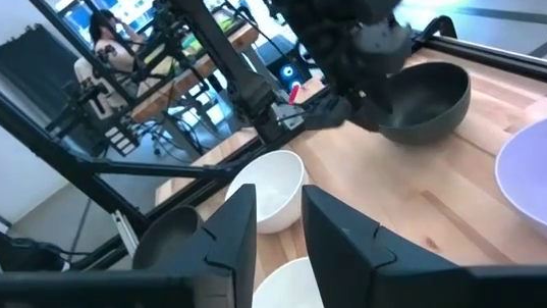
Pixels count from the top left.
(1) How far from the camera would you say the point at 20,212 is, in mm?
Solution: 3872mm
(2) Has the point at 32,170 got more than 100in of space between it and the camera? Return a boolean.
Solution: True
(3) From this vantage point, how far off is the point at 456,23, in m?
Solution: 2.319m
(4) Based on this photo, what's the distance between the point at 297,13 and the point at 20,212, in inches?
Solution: 187.8in
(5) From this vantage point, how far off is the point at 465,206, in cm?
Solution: 42.4cm
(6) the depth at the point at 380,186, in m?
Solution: 0.515m
